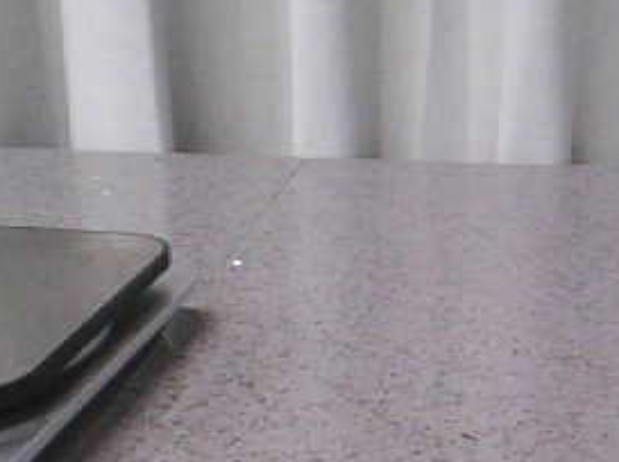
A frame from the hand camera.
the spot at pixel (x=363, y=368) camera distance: 426 millimeters
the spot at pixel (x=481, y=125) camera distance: 729 millimeters
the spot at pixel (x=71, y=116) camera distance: 770 millimeters
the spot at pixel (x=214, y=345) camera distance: 450 millimeters
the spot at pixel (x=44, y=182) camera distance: 684 millimeters
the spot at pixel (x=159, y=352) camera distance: 445 millimeters
